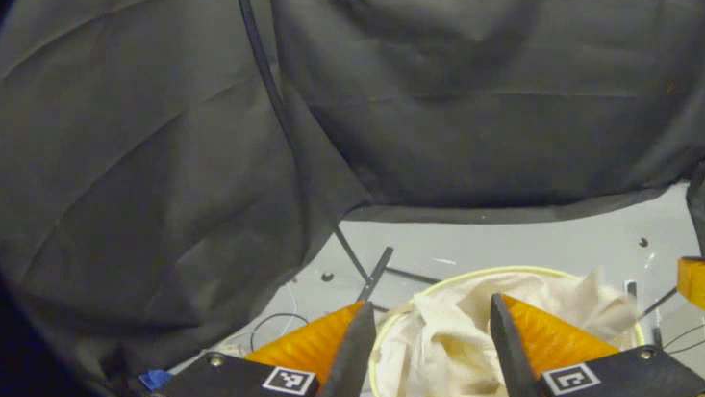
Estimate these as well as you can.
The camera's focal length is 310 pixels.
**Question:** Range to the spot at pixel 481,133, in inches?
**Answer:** 35.9 inches

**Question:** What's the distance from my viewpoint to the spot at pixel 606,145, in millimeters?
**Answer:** 772 millimeters

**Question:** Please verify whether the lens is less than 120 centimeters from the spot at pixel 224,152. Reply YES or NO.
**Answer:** YES

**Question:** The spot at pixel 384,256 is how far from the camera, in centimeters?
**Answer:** 116.0 centimeters

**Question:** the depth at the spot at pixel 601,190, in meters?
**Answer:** 0.909 meters

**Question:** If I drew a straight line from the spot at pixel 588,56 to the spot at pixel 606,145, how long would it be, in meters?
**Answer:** 0.378 meters

